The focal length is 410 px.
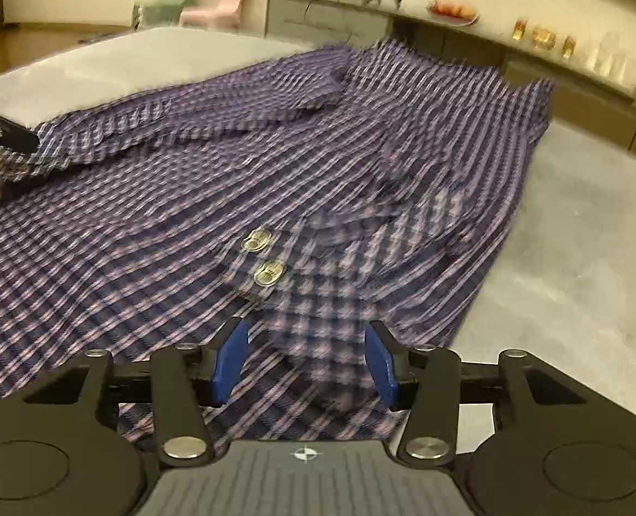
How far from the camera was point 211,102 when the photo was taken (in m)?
0.38

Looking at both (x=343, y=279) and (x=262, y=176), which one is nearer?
(x=343, y=279)

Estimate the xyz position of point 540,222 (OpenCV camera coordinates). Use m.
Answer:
(0.177, -0.026, 0.290)

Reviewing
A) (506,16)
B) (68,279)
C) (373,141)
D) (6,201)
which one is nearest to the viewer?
(68,279)

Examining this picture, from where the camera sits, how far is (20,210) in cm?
23.7

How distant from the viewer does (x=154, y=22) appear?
2.14 m

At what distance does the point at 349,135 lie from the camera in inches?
14.21

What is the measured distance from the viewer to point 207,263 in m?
0.22

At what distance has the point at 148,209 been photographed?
250 millimetres

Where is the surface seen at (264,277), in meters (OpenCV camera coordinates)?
(-0.027, 0.010, 0.205)

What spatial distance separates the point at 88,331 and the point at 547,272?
276 millimetres

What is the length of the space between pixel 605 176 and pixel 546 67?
121.6 centimetres

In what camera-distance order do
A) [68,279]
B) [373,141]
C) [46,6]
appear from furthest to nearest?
[46,6], [373,141], [68,279]

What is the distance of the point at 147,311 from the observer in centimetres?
18.9

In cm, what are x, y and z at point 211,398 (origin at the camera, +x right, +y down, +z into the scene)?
(-2.4, 3.2, 8.8)

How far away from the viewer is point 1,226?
0.726 ft

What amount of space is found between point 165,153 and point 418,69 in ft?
1.31

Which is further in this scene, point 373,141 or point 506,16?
point 506,16

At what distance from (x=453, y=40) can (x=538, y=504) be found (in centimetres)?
190.5

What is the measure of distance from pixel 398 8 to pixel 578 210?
1616 mm

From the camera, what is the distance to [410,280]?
21.2cm

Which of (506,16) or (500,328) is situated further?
(506,16)

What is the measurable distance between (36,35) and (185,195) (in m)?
4.23
